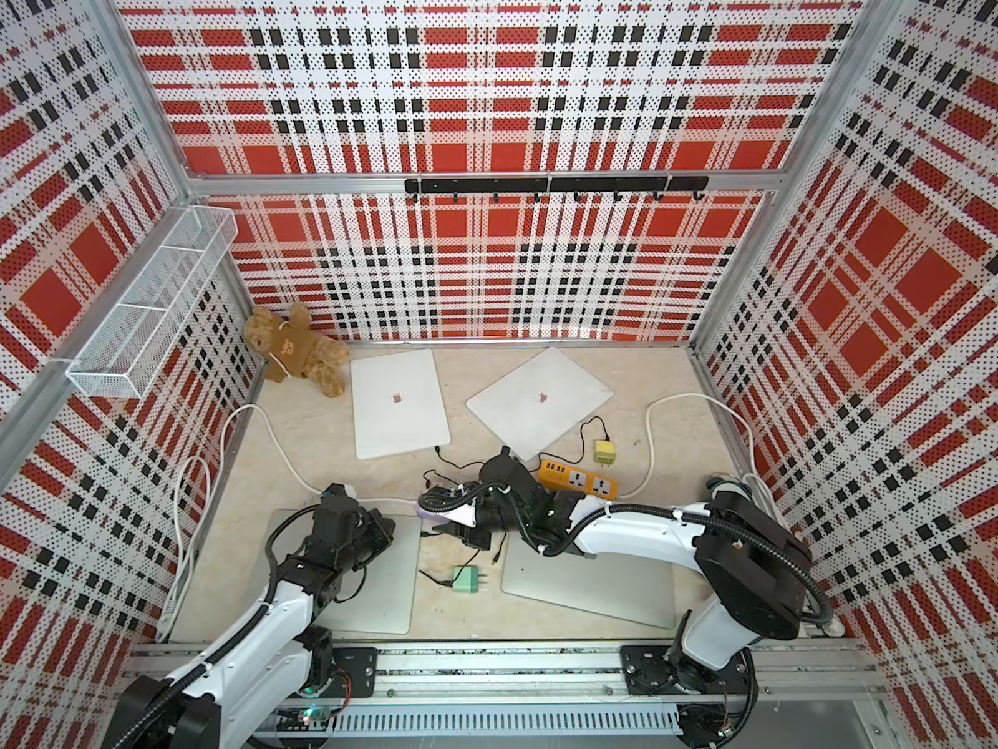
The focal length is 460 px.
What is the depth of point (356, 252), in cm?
106.6
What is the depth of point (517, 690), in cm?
74.1
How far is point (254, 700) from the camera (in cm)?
53.0
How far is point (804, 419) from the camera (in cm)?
90.0
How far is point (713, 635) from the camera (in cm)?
57.6
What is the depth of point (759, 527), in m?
0.472
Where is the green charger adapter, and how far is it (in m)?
(469, 578), 0.827 m
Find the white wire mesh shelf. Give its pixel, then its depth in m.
(133, 334), 0.725 m
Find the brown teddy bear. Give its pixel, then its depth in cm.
(290, 346), 111.7 cm
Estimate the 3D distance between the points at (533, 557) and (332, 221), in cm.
81.1
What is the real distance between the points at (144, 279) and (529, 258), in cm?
77.6
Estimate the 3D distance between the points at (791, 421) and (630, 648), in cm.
56.2
